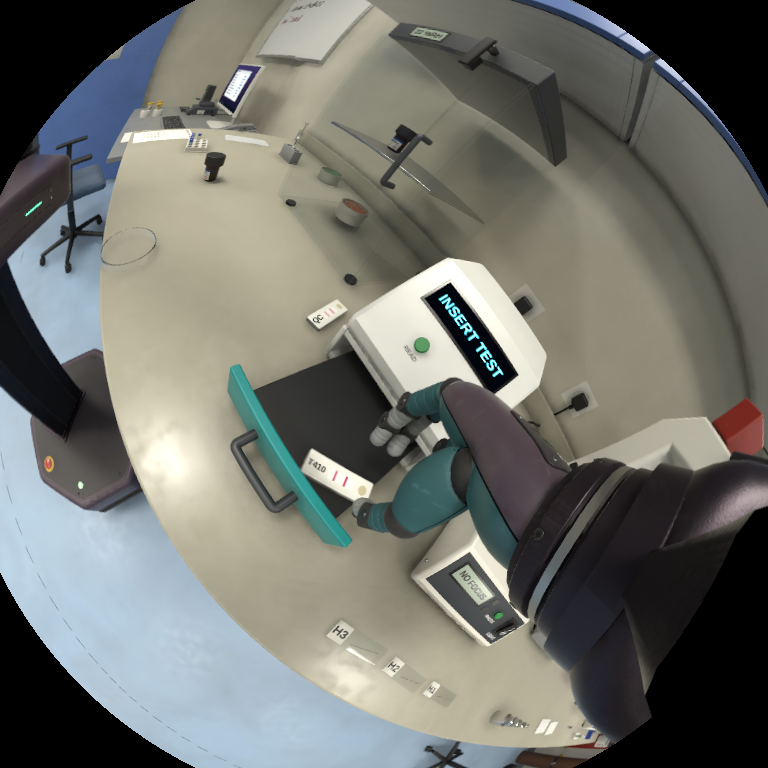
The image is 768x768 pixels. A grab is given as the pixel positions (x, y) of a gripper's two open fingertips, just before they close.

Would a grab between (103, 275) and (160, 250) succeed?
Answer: Yes

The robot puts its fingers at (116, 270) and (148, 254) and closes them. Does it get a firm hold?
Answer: No

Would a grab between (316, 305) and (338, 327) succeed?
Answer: Yes

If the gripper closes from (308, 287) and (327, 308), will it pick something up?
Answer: No

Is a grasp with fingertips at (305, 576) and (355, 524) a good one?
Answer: No

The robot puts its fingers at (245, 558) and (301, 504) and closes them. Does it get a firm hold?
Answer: No

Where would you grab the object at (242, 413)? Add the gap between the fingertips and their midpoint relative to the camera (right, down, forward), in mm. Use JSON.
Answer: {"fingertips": [[219, 456], [312, 483]], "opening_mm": 84, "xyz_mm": [-97, 73, 191]}

